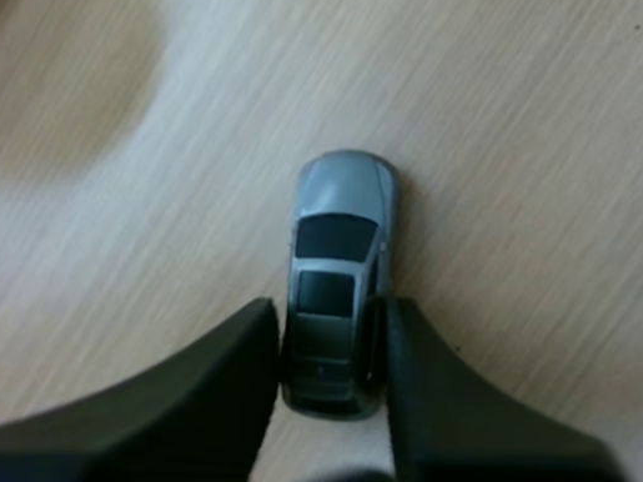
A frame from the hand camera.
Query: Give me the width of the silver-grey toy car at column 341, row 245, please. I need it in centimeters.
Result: roughly 2.5cm
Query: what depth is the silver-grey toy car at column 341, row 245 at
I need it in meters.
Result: It's 0.110m away.
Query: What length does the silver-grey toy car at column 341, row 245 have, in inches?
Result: Approximately 2.4in.
